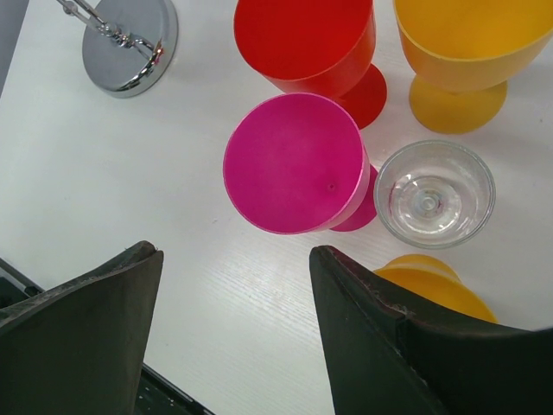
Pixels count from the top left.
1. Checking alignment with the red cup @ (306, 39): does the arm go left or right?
My answer: right.
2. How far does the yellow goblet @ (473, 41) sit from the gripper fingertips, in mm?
The fingertips are 217 millimetres from the yellow goblet @ (473, 41).
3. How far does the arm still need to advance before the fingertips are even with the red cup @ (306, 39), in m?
0.146 metres in the pointing direction.
